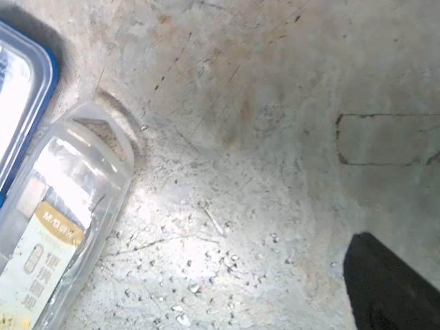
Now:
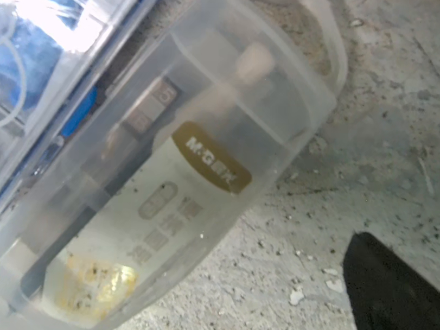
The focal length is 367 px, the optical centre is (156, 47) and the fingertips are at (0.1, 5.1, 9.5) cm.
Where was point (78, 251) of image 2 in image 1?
out of view
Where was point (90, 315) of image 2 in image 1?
out of view
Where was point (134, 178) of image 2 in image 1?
[18, 245]
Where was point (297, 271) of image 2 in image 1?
[155, 312]
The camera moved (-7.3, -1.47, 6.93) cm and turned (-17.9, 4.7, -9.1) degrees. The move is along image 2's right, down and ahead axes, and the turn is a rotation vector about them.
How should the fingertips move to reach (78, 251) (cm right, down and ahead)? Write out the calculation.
Match in image 1: out of view, so can't triangulate
Depth by eye ~ 10.2 cm
Right of the camera ~ -2.2 cm
Down from the camera ~ 5.3 cm
From the fingertips = (right, down, depth) - fingertips = (-2.2, 5.3, 10.2) - (0.1, 5.1, 9.5) = (-2.3, 0.2, 0.7) cm
Between the fingers? maybe
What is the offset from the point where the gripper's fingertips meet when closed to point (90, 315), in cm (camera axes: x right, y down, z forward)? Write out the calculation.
Match in image 1: out of view, so can't triangulate
Depth by eye ~ 10.7 cm
Right of the camera ~ -2.0 cm
Down from the camera ~ 7.3 cm
From the fingertips = (right, down, depth) - fingertips = (-2.0, 7.3, 10.7) - (0.1, 5.1, 9.5) = (-2.1, 2.2, 1.2) cm
Between the fingers? no
